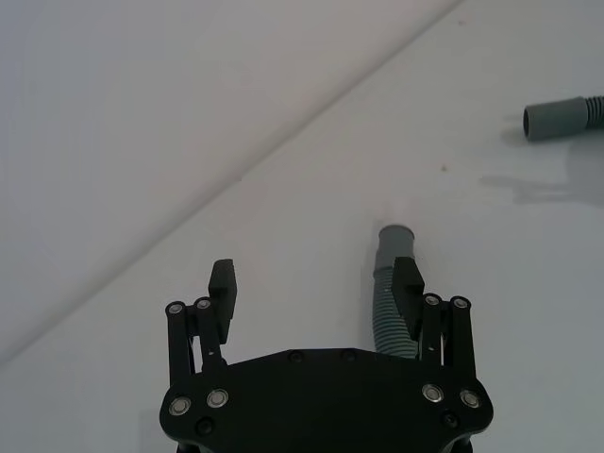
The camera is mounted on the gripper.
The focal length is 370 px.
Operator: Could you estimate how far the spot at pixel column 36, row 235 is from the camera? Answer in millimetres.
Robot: 280 mm
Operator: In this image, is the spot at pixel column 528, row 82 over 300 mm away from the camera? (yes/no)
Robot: yes
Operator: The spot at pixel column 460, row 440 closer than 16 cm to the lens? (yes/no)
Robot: yes
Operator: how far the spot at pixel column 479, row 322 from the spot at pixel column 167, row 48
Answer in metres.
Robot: 0.298 m
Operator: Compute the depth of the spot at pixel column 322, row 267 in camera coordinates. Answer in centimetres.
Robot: 27.1 cm
